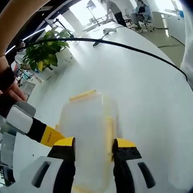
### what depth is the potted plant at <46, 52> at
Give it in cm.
around 39.7 centimeters

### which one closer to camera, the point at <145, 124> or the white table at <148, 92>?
the point at <145, 124>

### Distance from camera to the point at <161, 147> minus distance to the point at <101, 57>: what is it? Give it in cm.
around -27.2 centimeters

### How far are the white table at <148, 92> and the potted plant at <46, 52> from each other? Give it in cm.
around 54.4 centimeters

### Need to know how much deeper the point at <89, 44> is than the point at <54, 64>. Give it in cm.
around 17.4 centimeters

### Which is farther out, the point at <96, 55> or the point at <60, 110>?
the point at <96, 55>

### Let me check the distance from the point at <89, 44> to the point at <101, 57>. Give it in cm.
around 37.0 centimeters

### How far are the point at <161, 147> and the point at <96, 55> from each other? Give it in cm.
around 46.0 centimeters

